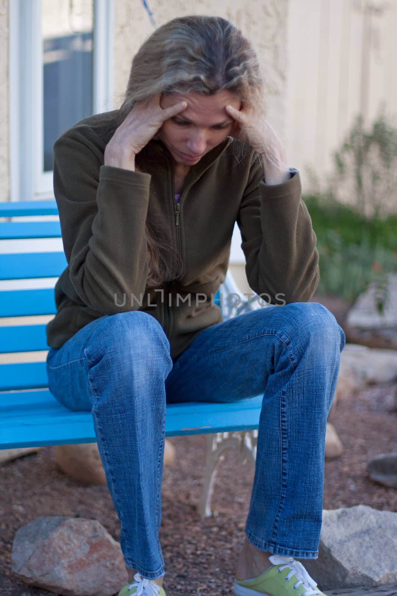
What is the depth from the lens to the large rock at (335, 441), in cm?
310.4
